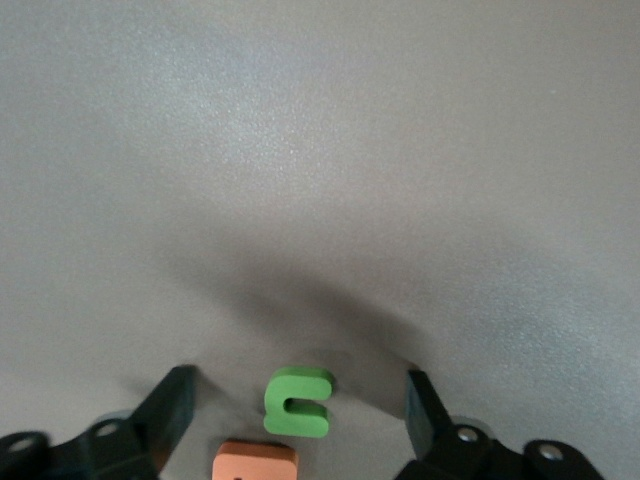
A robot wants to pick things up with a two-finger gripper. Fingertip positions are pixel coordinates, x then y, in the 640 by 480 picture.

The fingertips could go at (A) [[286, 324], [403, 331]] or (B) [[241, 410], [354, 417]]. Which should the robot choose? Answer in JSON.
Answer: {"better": "B", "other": "misses"}

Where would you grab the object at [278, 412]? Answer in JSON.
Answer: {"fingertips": [[239, 395], [361, 401]]}

